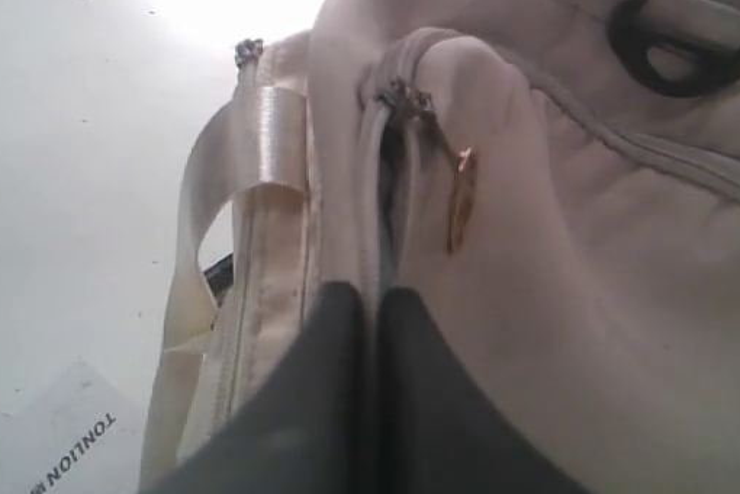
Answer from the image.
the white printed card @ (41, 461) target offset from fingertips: 13.2 centimeters left, 14.8 centimeters down, 13.0 centimeters forward
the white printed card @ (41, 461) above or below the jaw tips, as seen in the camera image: below
